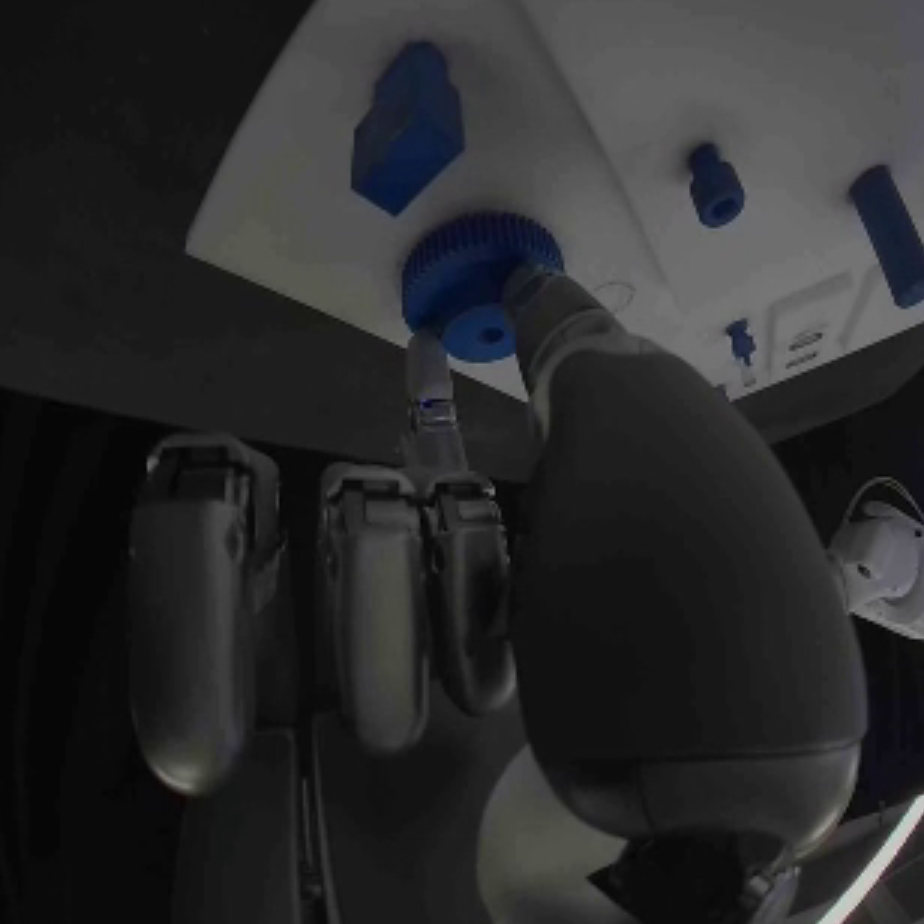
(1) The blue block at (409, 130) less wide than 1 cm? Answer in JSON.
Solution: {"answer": false}
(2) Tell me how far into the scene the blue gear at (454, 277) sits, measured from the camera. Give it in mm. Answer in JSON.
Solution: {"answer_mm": 128}
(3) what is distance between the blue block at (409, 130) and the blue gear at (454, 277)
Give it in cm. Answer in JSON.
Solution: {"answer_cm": 6.5}
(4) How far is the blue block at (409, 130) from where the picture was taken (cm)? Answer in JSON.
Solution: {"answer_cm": 6.3}
